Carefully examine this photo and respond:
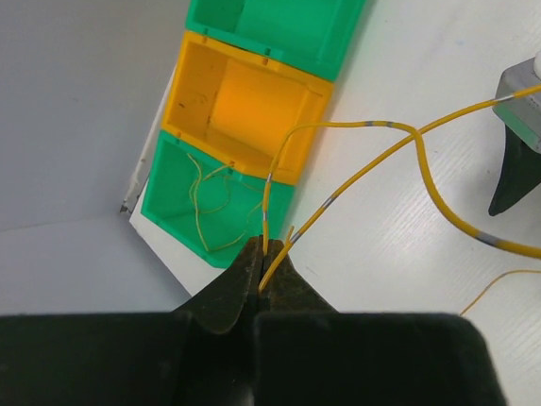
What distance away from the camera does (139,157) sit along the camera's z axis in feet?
2.02

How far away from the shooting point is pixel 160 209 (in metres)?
0.49

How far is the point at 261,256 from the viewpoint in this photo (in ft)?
0.39

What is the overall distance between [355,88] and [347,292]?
231 millimetres

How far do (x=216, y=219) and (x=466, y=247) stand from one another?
1.035 ft

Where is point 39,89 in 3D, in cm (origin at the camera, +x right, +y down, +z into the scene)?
(-26.5, -13.0, 42.8)

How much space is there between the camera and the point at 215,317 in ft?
0.24

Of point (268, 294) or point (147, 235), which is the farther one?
point (147, 235)

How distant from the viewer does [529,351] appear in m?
0.33

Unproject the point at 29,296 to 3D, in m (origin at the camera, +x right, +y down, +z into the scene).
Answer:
(-0.295, 0.114, 0.457)

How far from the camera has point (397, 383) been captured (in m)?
0.03

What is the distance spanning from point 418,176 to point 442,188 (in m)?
0.03

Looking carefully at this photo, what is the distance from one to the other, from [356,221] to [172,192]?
0.25 m

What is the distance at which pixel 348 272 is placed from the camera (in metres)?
0.42

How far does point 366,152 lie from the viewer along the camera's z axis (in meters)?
0.40

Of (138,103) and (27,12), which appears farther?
(138,103)

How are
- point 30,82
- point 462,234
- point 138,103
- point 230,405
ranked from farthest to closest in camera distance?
point 138,103
point 30,82
point 462,234
point 230,405

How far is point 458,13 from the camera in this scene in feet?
1.12

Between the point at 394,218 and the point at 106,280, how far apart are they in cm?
40.5

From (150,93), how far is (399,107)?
0.36 metres

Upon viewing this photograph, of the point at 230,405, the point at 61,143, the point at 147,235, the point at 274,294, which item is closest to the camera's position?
the point at 230,405

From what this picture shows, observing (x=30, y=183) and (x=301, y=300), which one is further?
(x=30, y=183)

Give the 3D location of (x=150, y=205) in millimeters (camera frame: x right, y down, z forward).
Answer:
(-157, 3, 488)
